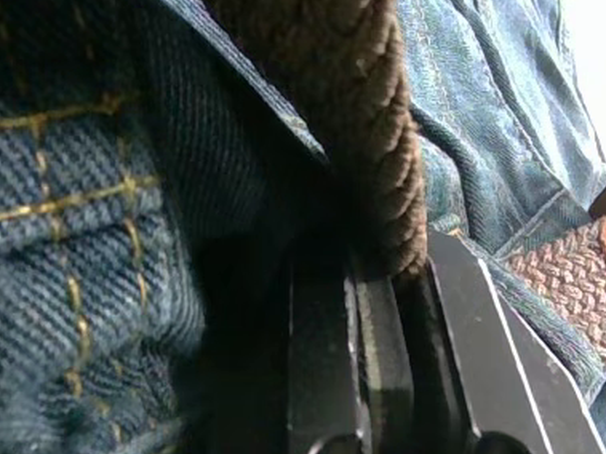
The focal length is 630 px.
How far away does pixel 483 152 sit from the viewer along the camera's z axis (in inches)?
6.25

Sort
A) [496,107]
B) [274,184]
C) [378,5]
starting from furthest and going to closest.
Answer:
1. [496,107]
2. [274,184]
3. [378,5]

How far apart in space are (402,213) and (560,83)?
0.670 feet

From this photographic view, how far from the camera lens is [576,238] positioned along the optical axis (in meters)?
0.15

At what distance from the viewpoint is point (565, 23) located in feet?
0.92

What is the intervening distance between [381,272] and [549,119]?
17.4 cm

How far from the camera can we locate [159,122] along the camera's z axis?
0.07 meters

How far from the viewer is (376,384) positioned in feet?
0.20

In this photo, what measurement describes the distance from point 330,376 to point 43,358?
25mm

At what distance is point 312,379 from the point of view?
0.193 feet

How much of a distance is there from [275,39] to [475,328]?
0.115 feet

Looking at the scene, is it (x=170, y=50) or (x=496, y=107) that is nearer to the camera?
(x=170, y=50)

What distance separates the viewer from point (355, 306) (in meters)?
0.07

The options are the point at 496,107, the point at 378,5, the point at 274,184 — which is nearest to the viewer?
the point at 378,5

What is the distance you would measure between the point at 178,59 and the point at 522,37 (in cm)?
20.1

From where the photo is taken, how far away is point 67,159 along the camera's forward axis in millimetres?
60

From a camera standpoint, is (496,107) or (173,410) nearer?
(173,410)

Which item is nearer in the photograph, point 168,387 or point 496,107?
point 168,387

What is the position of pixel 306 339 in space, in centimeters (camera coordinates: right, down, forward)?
(0.0, 1.1, 6.3)

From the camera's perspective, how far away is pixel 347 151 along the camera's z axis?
0.226ft

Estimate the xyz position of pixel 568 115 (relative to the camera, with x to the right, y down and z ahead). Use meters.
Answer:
(0.103, -0.043, 0.245)

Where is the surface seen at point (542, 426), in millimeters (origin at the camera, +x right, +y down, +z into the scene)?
(22, 18, 58)
